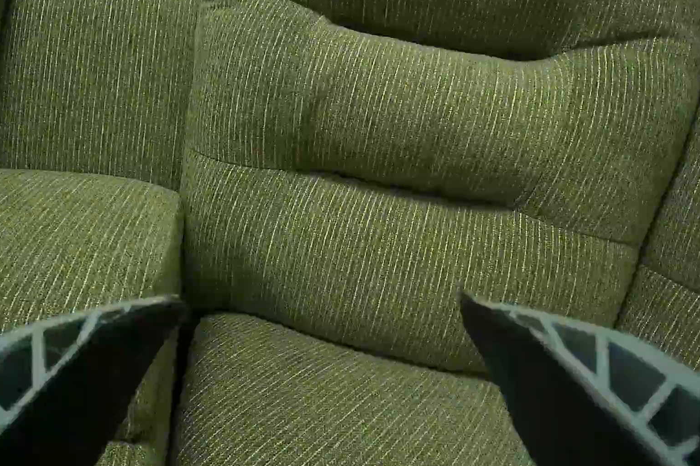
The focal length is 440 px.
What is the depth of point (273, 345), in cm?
53.9
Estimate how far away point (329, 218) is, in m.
0.568
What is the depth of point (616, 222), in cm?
49.0
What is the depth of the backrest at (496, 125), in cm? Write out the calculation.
Physical span ≈ 62.3 cm
Edge pixels: (195, 65), (675, 162)
Span in pixels = √((675 - 195)² + (162 - 65)²) = 490 px
Depth = focal length · physical span / span in pixels = 440 · 62.3 / 490 = 55.9 cm
